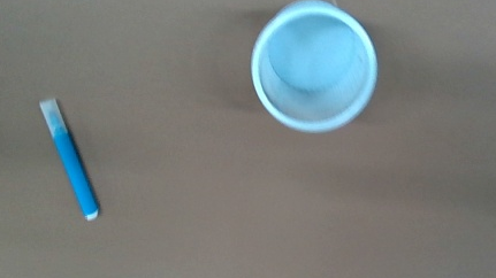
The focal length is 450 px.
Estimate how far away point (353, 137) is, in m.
0.448
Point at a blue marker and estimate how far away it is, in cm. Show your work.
Pixel: (67, 151)
Opposite edges: (47, 100), (94, 217)
Size in pixels = √((94 - 47)² + (217 - 100)²) = 126 px
Real size ≈ 13.2 cm
Distance = focal length · real size / size in pixels = 450 · 13.2 / 126 = 47.1 cm
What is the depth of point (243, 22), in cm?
39.9
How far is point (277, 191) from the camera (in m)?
0.480
